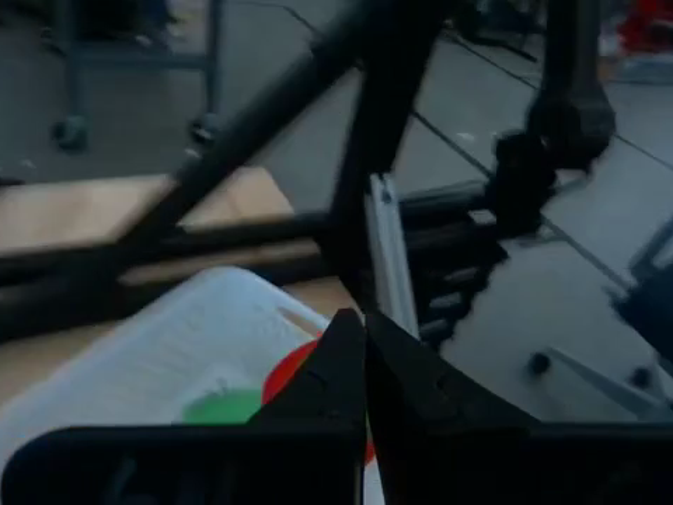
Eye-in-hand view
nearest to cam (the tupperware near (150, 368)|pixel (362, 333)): pixel (362, 333)
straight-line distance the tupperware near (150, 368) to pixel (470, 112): 3100 millimeters
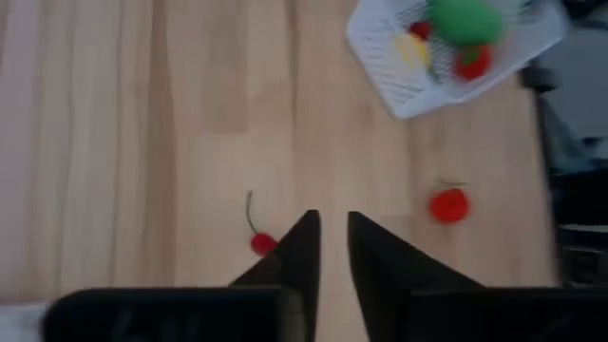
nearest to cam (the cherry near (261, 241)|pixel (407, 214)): the cherry near (261, 241)
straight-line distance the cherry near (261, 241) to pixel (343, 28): 249 millimeters
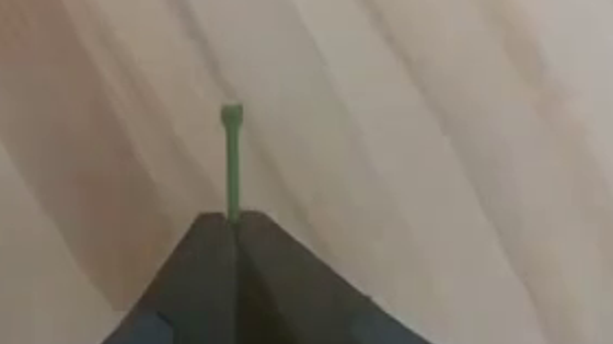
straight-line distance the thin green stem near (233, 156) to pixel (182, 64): 23 millimeters
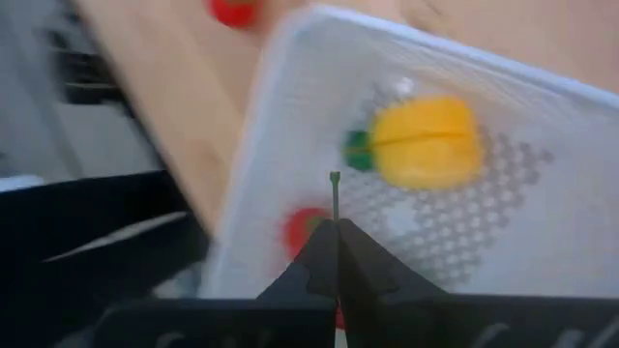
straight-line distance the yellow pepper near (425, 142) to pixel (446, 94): 51 millimeters
